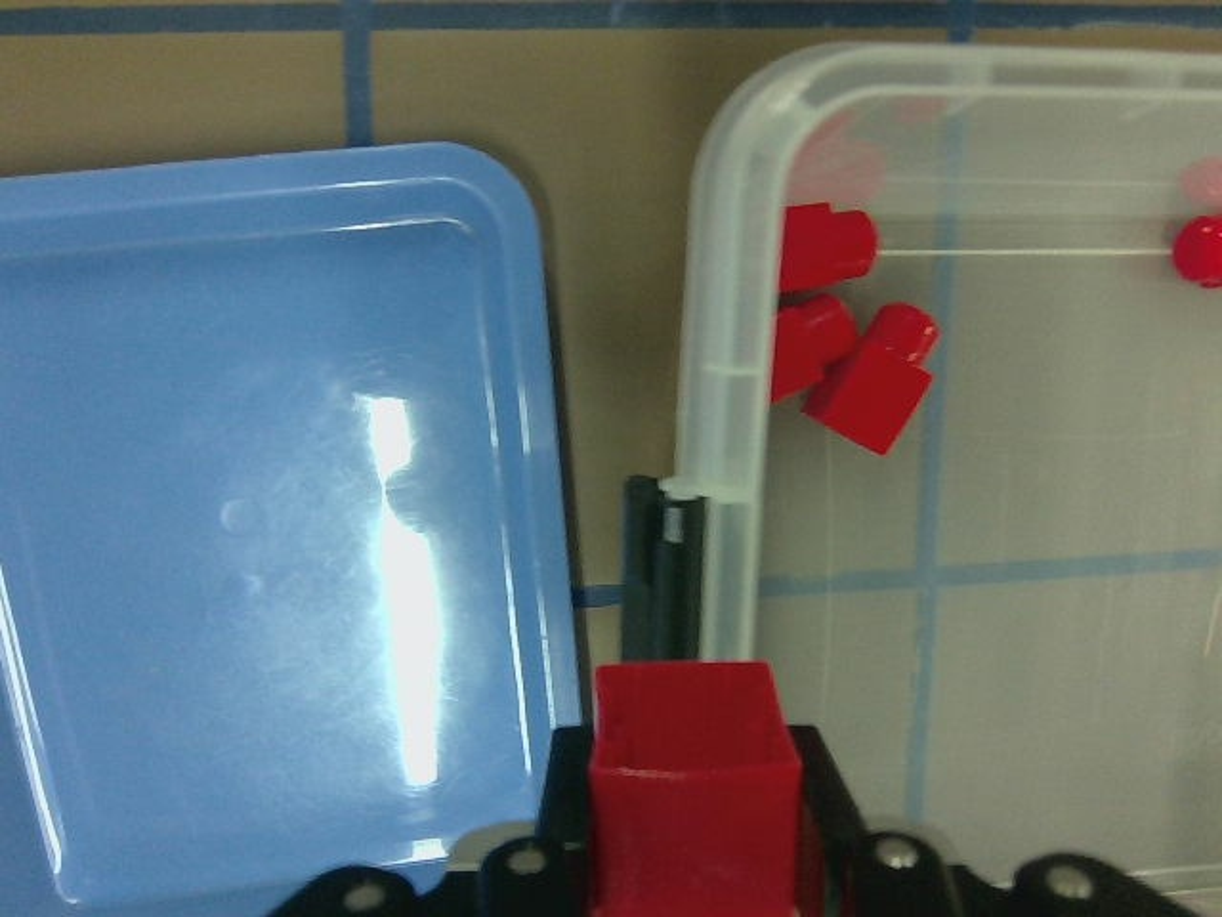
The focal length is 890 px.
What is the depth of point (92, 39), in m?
0.328
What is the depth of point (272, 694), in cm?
38.3
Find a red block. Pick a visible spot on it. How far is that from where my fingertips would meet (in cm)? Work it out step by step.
Where the fingertips would meet: at (684, 779), depth ≈ 16.0 cm
Red block: at (694, 765), depth ≈ 12.9 cm
Forward = object depth - fingertip depth = 12.9 - 16.0 = -3.1 cm
Right of the fingertips ≈ -0.1 cm
Down from the fingertips ≈ -1.3 cm
Distance = √(forward² + right² + down²) = √((-3.1)² + (-0.1)² + (-1.3)²) = 3.4 cm
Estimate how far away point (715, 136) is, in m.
0.203
